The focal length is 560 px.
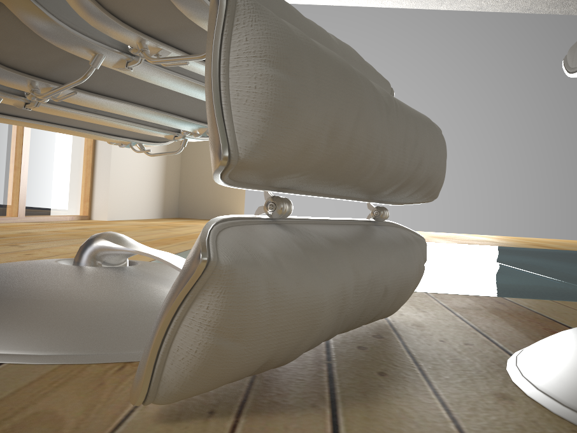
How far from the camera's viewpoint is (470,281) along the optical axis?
141 cm

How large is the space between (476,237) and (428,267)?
3486mm

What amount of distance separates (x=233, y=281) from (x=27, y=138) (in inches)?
127

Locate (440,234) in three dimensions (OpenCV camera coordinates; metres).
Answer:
(1.45, 0.17, 5.39)

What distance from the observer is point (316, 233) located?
553 mm

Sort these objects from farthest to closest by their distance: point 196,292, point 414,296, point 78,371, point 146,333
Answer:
1. point 414,296
2. point 146,333
3. point 78,371
4. point 196,292

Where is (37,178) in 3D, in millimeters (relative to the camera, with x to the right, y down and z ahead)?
(-1511, -229, 3405)

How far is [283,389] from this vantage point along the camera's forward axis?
0.49 m

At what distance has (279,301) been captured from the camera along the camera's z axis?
0.43 m

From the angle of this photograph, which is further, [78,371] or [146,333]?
[146,333]

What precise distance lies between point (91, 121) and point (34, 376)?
1.31ft

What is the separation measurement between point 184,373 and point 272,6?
35 centimetres

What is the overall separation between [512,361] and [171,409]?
38 cm

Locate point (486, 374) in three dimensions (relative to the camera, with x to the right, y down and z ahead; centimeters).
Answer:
(20, 16, 57)

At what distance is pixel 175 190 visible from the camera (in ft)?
20.1

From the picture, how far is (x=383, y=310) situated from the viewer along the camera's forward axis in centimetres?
69

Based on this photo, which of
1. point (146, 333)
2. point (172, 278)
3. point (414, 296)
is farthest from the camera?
point (414, 296)

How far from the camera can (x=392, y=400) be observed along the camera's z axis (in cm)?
48

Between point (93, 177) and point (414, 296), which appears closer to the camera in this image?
point (414, 296)

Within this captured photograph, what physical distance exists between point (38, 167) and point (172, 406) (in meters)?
3.32

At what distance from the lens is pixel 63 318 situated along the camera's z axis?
1.88ft

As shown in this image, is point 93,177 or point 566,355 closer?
point 566,355

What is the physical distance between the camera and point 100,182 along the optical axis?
418cm
